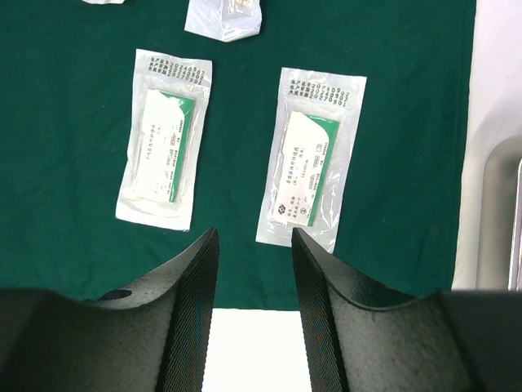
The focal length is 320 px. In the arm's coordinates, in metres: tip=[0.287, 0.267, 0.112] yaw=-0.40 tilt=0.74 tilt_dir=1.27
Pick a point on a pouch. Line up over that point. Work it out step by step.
Pouch: at (308, 178)
Going straight down, the gripper lands at: (267, 206)
Error right in the image ≈ 0.031 m
Error up in the image ≈ 0.022 m
Image right, in the arm's axes = (cos(yaw), sin(yaw)) = (cos(-0.40), sin(-0.40)) = (0.921, -0.389)
Image up, in the arm's axes = (-sin(yaw), cos(yaw)) = (0.389, 0.921)
Move = error right × image right + error up × image up = 0.031 × (0.921, -0.389) + 0.022 × (0.389, 0.921) = (0.037, 0.008) m
Target = tip + move = (0.287, 0.267) + (0.037, 0.008) = (0.324, 0.275) m
Length of the move = √(0.037² + 0.008²) = 0.038 m
Lined up before moving (within 0.02 m)? 0.038 ≥ 0.02, so no
